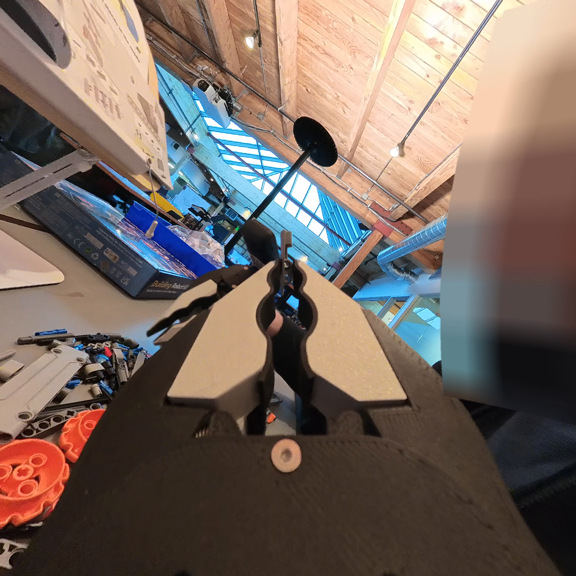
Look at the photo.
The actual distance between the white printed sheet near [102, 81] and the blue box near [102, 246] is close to 0.237 m.
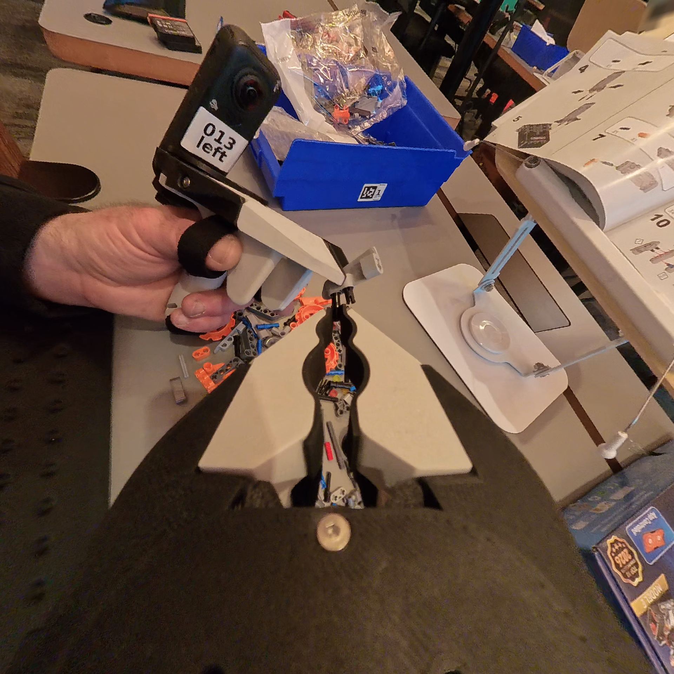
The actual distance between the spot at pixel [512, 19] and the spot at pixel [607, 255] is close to 2.195 m.
